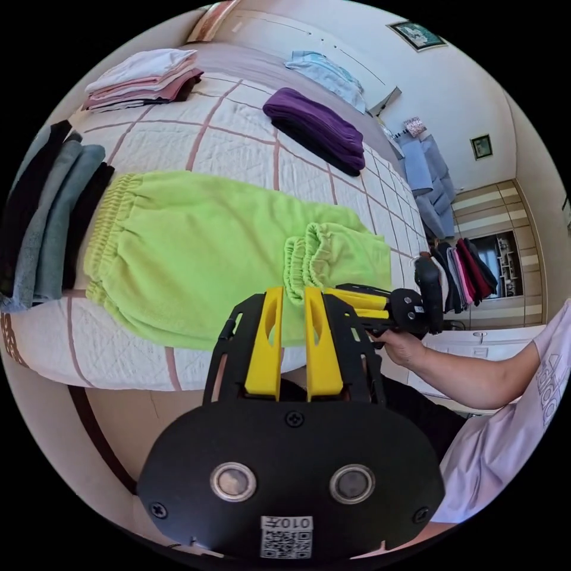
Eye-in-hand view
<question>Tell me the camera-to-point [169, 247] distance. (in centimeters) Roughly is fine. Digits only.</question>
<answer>19</answer>
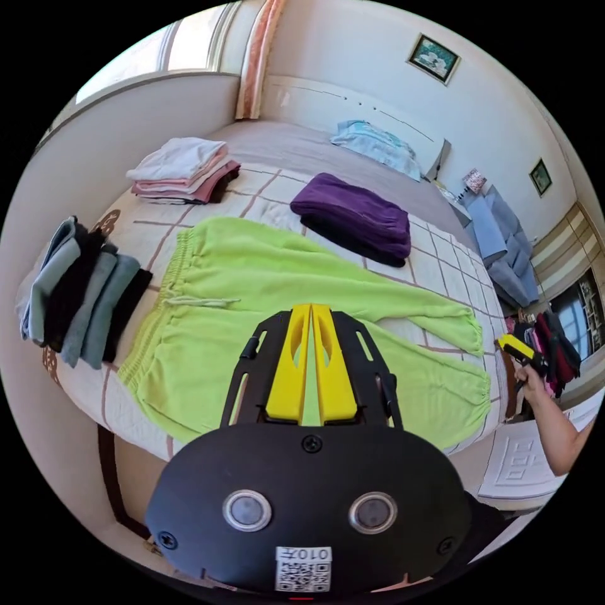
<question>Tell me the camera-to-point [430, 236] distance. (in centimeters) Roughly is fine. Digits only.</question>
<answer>70</answer>
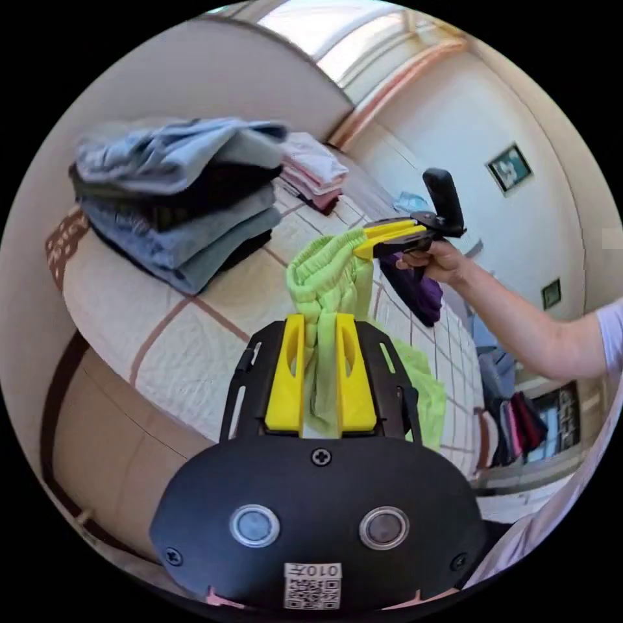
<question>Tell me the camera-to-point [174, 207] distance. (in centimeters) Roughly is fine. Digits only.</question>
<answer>14</answer>
